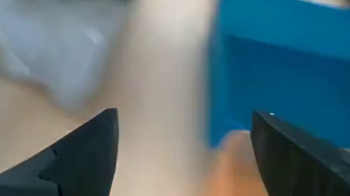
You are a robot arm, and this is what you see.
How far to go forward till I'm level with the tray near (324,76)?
24.7 centimeters
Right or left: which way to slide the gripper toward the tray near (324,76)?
right
